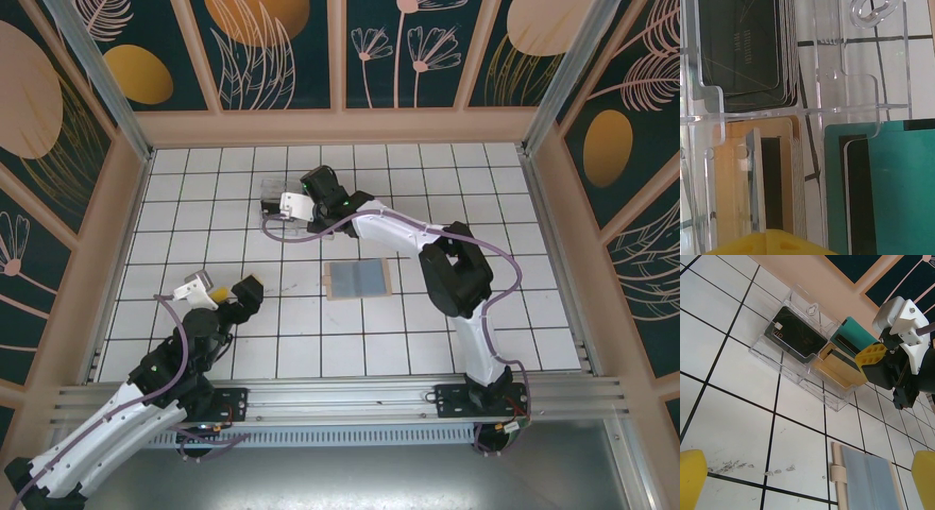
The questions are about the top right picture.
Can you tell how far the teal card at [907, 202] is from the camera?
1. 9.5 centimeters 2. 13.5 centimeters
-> 2.
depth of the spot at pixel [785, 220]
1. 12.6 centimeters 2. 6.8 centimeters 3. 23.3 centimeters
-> 1.
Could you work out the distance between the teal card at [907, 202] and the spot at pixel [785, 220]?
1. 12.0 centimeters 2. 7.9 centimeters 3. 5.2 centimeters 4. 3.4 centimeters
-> 3.
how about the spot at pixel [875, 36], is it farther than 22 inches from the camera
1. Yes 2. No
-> 2.
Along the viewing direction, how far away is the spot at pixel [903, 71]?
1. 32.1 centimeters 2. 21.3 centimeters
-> 1.
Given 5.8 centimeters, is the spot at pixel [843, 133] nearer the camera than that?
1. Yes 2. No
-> 2.
